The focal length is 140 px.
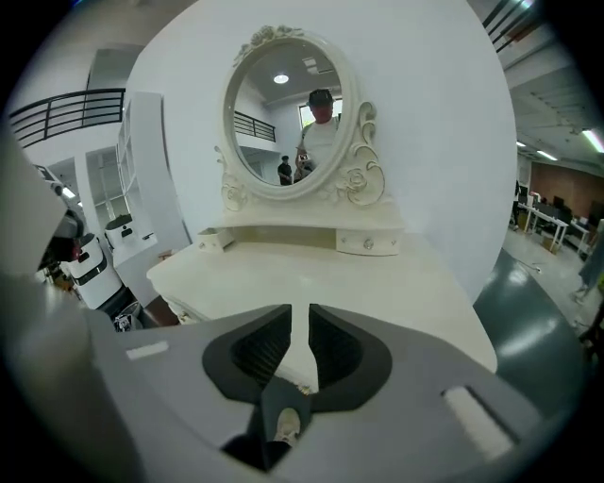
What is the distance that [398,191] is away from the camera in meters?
0.38

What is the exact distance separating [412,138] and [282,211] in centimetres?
49.5

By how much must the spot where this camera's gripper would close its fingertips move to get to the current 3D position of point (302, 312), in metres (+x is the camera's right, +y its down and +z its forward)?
(0.006, 0.077, 0.126)

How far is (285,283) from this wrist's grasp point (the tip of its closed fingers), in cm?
21.2

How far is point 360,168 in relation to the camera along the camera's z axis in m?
0.38

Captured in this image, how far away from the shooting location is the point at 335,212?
442 millimetres

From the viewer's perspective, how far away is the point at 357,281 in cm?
28.4

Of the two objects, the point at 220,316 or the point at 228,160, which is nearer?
the point at 220,316

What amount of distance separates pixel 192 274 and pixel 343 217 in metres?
0.49

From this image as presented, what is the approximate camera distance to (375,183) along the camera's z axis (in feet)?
1.25

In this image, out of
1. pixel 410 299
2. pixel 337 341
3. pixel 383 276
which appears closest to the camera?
pixel 337 341

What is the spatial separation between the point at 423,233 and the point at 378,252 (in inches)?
8.70

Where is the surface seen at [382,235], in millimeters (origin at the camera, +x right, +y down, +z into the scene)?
(196, -7, 325)

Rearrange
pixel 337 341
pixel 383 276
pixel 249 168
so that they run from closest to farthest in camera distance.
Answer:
pixel 337 341, pixel 383 276, pixel 249 168

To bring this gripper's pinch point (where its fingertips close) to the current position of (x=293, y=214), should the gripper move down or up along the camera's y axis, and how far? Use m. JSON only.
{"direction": "up", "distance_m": 0.133}

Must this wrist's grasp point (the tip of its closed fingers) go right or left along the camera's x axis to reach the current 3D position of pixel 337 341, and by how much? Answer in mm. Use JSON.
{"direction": "right", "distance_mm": 27}

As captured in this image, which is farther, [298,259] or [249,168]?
[249,168]

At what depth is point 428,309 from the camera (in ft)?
0.60

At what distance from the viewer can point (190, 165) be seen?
2.181 ft

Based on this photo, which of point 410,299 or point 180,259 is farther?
point 180,259

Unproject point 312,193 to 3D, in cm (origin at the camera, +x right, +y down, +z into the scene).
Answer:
(3.3, -14.9, 46.4)

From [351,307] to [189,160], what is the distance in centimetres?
104.6

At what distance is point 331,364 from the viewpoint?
2.90 inches

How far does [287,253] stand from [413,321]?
0.35 meters

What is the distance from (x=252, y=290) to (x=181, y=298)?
0.20 metres

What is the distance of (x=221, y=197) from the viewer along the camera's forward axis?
0.64 meters

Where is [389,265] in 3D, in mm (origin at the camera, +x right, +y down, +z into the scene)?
(209, 66, 312)
